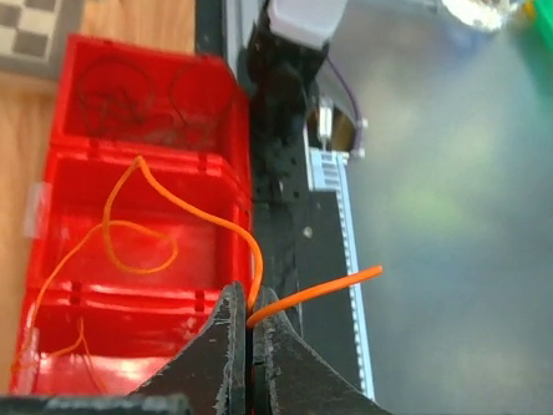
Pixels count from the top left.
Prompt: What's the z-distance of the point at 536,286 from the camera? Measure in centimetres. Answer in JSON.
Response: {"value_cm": 60.9}

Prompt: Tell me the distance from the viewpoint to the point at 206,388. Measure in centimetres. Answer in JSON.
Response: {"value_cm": 8.0}

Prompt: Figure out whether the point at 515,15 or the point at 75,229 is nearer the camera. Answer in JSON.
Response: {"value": "point at 75,229"}

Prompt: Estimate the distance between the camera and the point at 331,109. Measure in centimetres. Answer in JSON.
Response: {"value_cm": 63.3}

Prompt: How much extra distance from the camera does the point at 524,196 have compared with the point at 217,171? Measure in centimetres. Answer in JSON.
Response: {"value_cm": 21.4}

